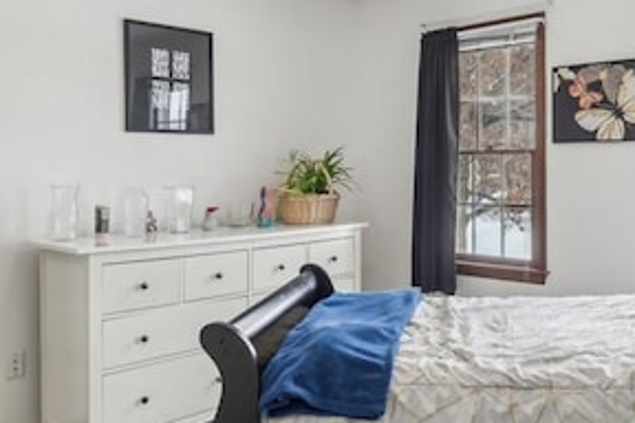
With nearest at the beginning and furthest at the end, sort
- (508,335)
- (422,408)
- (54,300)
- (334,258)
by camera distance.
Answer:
(422,408) → (508,335) → (54,300) → (334,258)

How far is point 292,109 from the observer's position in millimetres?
4229

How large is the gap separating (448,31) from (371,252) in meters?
1.63

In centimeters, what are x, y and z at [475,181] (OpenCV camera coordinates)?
(104, -19, 388)

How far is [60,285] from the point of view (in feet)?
10.3

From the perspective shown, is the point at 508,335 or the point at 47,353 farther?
the point at 47,353

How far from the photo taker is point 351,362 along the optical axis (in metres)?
1.67

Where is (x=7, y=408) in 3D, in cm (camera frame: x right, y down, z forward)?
(-140, 92, 331)

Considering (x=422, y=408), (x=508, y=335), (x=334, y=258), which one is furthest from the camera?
(x=334, y=258)

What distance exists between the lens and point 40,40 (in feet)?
10.8

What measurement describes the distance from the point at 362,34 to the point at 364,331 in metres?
3.04

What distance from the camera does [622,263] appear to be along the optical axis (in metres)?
3.09

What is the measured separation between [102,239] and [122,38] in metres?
1.09

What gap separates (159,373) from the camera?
3.10 m

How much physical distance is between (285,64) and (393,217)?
126 centimetres

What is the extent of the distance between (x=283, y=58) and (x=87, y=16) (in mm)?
1208

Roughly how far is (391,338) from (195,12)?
2607mm

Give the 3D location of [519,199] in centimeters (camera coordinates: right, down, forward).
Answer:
(125, -7, 365)

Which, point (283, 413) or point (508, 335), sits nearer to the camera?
point (283, 413)

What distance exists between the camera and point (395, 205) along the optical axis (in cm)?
426

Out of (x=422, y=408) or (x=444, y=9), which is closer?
(x=422, y=408)

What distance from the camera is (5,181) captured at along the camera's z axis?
10.7 feet

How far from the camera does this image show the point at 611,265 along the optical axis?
3.14 metres
